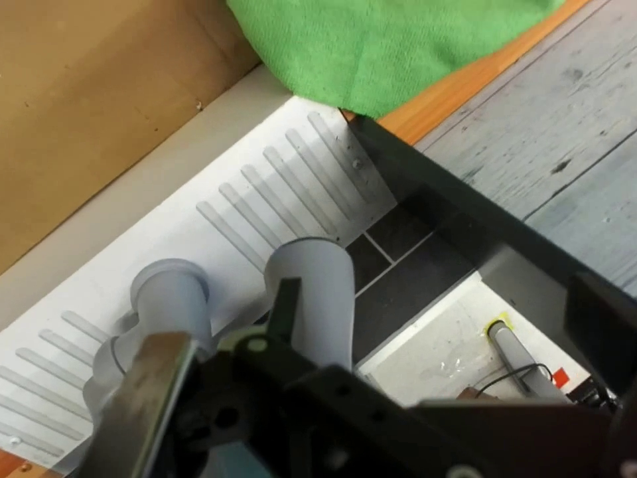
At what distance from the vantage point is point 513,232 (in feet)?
0.670

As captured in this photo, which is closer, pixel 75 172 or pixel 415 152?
pixel 415 152

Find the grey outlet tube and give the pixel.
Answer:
[322,285]

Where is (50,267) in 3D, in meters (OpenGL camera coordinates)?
(-0.186, -0.020, -0.354)

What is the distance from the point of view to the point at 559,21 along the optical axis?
33.2 centimetres

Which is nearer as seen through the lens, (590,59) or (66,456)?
(590,59)

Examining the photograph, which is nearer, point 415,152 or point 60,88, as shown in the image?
point 415,152

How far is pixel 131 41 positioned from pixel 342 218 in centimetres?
19.5

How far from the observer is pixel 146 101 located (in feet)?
1.254

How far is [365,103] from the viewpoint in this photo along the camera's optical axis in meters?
0.318

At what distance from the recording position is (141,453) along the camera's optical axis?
8.3 centimetres

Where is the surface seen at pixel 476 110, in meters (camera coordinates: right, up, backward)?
(0.111, 0.090, -0.334)

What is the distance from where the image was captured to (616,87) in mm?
277

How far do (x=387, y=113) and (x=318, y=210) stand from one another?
0.084 metres

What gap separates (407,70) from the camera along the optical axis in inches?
12.30

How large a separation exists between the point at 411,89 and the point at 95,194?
0.874 feet

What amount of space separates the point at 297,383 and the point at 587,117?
0.263 m

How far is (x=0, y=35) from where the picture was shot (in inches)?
12.90
